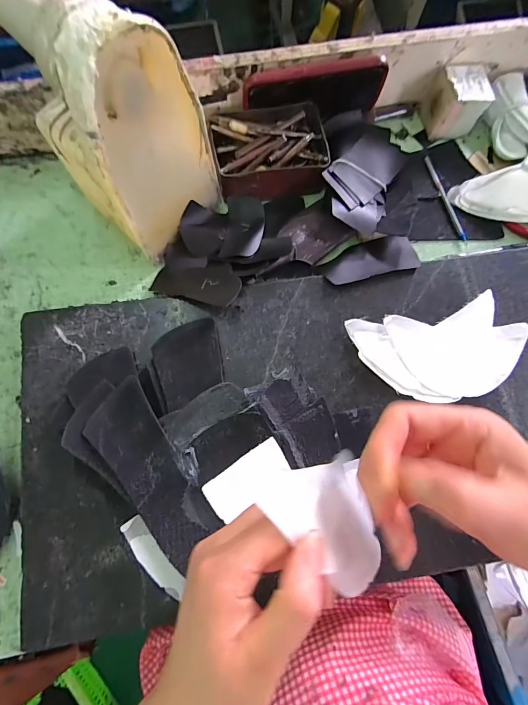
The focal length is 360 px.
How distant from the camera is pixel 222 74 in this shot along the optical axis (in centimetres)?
39.0

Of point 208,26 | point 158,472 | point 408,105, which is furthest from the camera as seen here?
point 208,26

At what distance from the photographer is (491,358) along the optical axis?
355 millimetres

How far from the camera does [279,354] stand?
1.189 feet

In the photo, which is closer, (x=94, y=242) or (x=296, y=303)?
(x=296, y=303)

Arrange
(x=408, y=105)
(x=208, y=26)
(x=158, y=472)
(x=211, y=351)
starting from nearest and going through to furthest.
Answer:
(x=158, y=472) → (x=211, y=351) → (x=408, y=105) → (x=208, y=26)

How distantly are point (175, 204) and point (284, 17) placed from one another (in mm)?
1528

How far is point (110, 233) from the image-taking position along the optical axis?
0.416 meters

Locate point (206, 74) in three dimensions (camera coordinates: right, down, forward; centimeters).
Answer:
(-6.2, -29.8, 38.6)

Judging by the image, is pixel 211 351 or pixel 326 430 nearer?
pixel 326 430

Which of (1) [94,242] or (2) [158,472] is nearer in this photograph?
(2) [158,472]

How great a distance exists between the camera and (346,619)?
1.152 ft

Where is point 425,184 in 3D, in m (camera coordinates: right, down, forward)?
(0.201, -0.208, 0.446)

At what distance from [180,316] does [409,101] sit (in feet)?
1.331

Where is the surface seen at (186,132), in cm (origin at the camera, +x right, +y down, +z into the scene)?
(-7.0, -20.0, 32.7)

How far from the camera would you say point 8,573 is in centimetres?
32.7

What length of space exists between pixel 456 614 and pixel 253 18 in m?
2.097

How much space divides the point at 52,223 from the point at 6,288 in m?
0.090

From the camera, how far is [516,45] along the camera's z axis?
1.379 feet

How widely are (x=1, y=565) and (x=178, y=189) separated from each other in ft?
1.306

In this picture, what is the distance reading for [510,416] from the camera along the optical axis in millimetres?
355

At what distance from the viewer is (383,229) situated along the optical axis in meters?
0.406

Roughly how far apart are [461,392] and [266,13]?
1.889 m
